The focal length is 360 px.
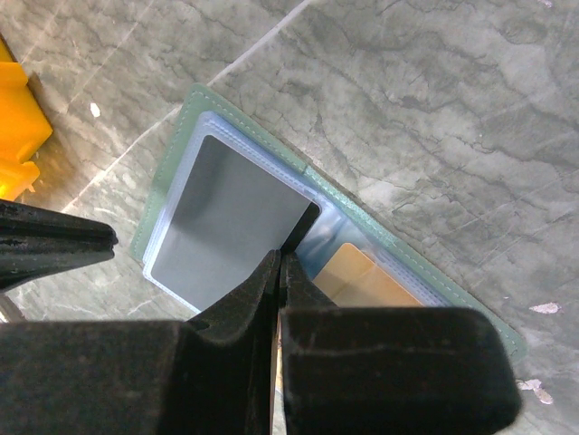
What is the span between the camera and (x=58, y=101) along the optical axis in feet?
0.64

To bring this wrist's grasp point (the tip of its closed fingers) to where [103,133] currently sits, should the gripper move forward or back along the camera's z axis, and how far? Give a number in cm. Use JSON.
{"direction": "forward", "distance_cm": 3.5}

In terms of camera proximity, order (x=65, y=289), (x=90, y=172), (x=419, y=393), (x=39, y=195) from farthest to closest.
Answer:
1. (x=65, y=289)
2. (x=39, y=195)
3. (x=90, y=172)
4. (x=419, y=393)

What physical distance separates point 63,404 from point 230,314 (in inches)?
2.12

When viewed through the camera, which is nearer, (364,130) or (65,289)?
(364,130)

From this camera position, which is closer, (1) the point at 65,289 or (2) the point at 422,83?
(2) the point at 422,83

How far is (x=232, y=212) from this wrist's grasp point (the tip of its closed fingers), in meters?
0.03

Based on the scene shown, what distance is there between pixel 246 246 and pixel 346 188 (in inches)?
2.10

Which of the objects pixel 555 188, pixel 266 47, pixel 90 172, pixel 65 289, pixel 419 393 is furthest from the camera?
pixel 65 289

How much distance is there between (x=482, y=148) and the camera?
110 mm

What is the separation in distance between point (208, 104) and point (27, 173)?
10.4 centimetres

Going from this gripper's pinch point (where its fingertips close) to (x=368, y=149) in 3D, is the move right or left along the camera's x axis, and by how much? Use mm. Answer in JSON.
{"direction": "right", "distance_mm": 29}

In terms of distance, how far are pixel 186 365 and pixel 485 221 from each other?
11.0 cm

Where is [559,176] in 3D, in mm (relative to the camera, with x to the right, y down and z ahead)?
(77, -11, 103)

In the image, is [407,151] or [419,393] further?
[407,151]

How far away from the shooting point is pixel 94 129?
7.37 inches

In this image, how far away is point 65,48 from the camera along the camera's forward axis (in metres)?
0.18

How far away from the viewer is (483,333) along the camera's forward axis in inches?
1.30

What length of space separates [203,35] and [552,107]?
0.407 ft

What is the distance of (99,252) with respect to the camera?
126 mm

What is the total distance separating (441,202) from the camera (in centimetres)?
12.0

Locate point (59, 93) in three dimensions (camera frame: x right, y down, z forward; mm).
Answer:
(-129, -66, 191)

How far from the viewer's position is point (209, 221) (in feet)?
0.54

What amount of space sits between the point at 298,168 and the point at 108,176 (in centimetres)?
11.8

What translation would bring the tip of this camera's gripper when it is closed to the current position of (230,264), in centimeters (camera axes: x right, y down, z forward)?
(-2.8, 0.6, 1.7)

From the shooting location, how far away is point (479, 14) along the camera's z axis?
0.328ft

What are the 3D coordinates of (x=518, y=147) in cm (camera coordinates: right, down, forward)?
(6.7, -2.0, 10.6)
